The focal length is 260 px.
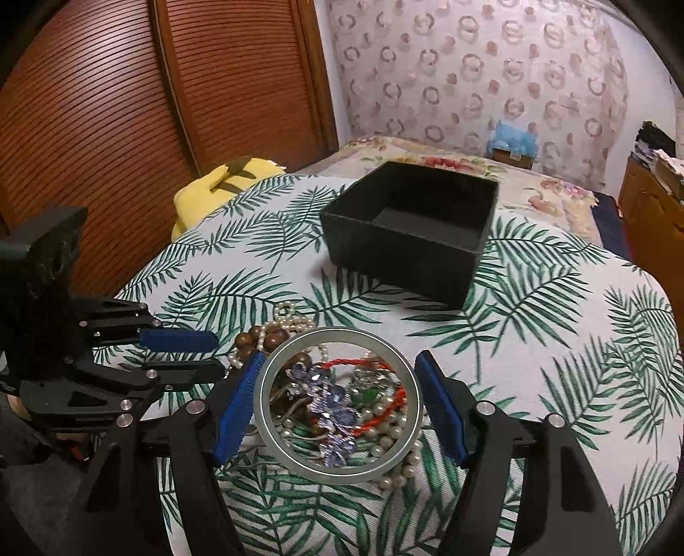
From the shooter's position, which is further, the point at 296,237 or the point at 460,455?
the point at 296,237

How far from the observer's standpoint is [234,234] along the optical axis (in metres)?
0.324

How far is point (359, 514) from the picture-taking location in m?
0.104

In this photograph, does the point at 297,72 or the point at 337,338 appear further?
the point at 297,72

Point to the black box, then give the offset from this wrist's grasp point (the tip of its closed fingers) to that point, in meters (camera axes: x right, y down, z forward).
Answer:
(401, 251), offset (0.042, -0.063, 0.053)

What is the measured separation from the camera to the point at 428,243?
162 mm

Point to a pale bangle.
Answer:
[337,470]

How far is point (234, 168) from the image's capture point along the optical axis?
66.1 cm

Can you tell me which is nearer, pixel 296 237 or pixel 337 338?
pixel 337 338

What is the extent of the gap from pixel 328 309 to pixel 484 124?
2.040 m

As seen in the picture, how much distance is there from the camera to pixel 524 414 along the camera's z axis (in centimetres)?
12.2

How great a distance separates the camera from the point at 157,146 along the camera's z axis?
625mm

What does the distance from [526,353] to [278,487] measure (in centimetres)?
18.6

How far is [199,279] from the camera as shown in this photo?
26.9 cm

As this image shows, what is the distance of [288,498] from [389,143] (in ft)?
4.856

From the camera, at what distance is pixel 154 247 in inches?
29.63

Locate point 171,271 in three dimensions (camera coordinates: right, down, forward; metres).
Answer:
(-0.222, -0.022, 0.293)

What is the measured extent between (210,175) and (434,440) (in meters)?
0.764

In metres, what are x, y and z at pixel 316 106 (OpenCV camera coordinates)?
(-0.128, -0.946, 1.131)
